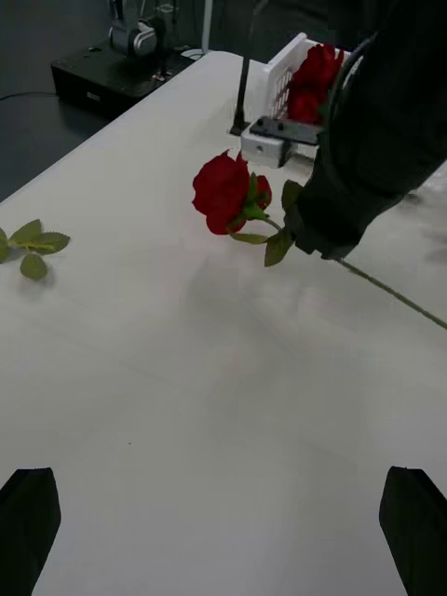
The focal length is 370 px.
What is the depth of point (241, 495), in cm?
30.9
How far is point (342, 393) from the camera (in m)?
0.381
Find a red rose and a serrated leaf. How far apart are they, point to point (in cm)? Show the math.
Red rose: at (221, 189), depth ≈ 38.3 cm
Serrated leaf: at (34, 267), depth ≈ 41.1 cm
Difference across the image ≈ 22.5 cm
Depth difference = 41.1 - 38.3 = 2.8 cm
Straight-line distance = √(difference across the image² + depth difference²) = √(22.5² + 2.8²) = 22.7 cm
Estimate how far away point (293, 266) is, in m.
0.488
